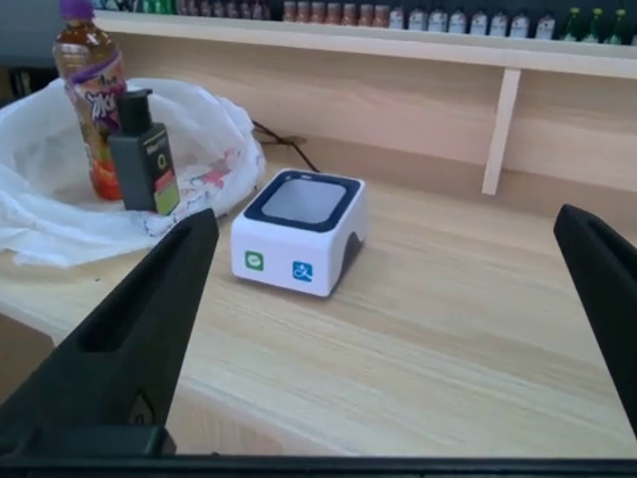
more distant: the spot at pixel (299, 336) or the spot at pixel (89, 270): the spot at pixel (89, 270)
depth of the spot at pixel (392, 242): 46.7 centimetres
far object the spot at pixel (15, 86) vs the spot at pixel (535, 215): the spot at pixel (15, 86)
